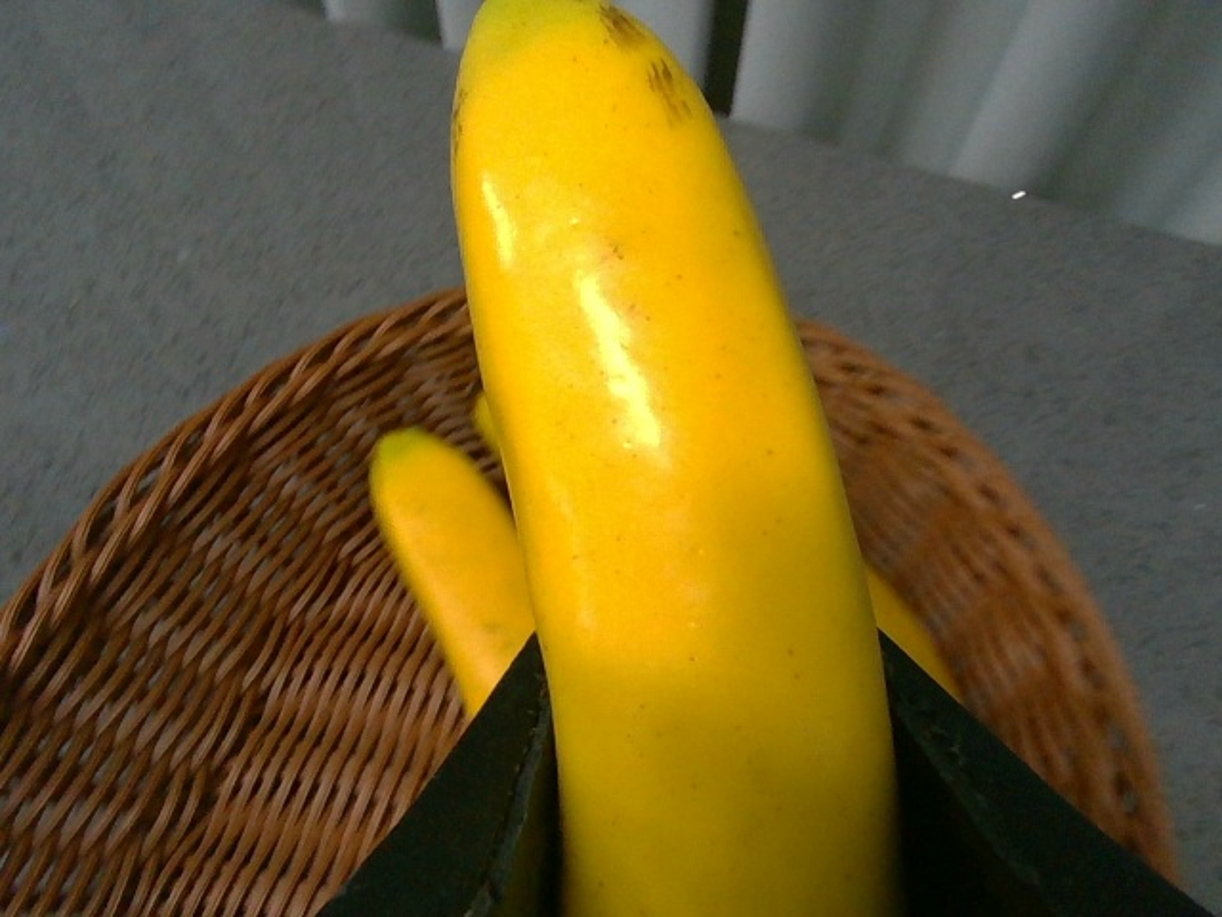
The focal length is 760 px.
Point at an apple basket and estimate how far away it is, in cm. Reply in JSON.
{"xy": [231, 702], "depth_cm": 20.9}
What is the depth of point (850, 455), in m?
0.220
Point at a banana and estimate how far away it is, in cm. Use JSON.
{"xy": [728, 763], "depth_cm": 6.7}
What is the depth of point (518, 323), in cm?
7.9
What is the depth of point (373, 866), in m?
0.060
